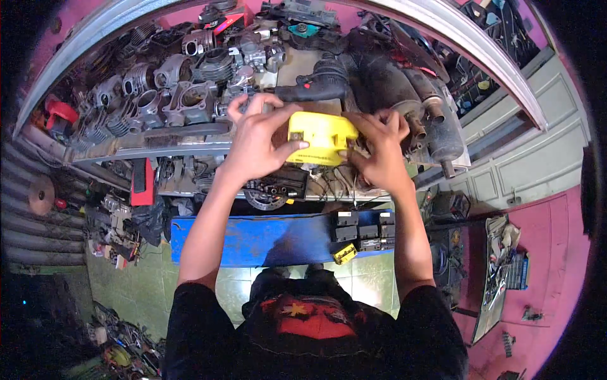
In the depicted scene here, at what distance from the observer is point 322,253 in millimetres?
1010

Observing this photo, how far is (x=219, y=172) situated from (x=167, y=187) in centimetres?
89.6

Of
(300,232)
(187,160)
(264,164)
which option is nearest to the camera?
(264,164)

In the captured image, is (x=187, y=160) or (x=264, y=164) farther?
(x=187, y=160)

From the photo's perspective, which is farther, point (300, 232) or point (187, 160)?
point (300, 232)

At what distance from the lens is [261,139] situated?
0.886ft

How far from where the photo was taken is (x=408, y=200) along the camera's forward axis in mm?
292

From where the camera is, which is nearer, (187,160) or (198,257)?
(198,257)

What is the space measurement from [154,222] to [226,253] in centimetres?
63.8

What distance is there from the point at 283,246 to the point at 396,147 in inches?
31.66

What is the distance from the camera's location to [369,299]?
4.442ft

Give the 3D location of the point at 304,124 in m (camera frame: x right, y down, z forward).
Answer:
(0.010, -0.107, 0.304)

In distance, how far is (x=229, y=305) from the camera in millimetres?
1253

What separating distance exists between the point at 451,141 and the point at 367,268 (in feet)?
4.342

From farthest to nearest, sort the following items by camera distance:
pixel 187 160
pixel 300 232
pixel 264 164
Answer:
1. pixel 300 232
2. pixel 187 160
3. pixel 264 164

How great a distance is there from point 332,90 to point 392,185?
10.78 inches

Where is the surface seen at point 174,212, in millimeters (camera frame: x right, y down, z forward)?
(-869, 148, 1174)

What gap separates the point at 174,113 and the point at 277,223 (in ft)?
2.338

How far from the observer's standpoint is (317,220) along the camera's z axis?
1.011 metres

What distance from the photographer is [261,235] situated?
3.103 feet

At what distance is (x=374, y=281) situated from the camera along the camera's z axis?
4.640 ft

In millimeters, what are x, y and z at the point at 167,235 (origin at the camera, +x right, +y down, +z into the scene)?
(-982, 334, 1199)

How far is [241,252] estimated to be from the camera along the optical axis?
942mm
